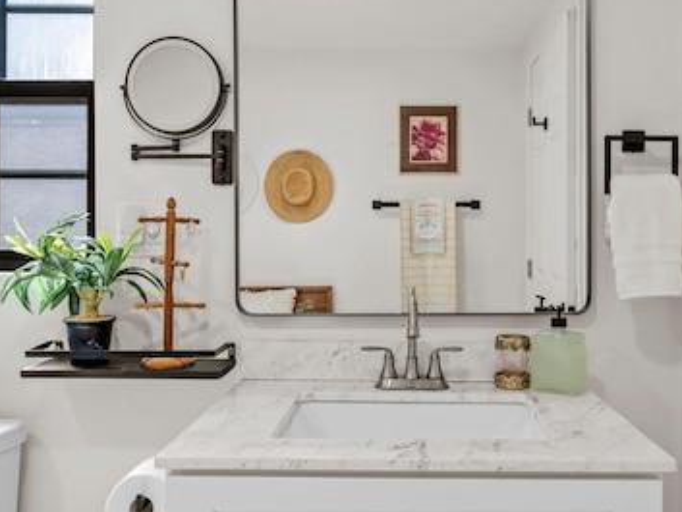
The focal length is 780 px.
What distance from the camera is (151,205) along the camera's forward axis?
76.6 inches

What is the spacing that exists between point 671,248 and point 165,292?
46.0 inches

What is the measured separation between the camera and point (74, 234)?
6.88 ft

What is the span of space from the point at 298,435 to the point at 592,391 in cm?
71

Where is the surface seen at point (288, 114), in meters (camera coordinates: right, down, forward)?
(-0.12, -0.34, 1.88)

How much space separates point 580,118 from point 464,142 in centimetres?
28

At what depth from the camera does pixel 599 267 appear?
1.83m

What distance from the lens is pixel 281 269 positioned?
190 cm

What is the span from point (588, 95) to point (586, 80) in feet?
0.12

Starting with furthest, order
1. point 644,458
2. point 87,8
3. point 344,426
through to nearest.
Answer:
point 87,8
point 344,426
point 644,458

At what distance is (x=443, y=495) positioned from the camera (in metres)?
1.24

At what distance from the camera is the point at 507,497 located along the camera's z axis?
1234 millimetres

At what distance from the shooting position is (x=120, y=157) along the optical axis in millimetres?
1957

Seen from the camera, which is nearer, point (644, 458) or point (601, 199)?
point (644, 458)

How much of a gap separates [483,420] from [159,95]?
3.54 feet

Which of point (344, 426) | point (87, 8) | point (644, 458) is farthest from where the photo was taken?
point (87, 8)

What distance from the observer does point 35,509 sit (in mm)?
1974

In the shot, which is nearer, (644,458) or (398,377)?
(644,458)

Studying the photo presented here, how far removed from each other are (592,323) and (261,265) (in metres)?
0.81

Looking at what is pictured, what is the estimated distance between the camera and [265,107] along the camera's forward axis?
189 cm

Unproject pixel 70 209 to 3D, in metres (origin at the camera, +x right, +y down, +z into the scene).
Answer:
(-0.69, -0.12, 2.10)

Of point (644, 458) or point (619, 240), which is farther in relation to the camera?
point (619, 240)

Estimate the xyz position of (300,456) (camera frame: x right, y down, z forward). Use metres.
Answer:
(-0.06, 0.33, 1.27)
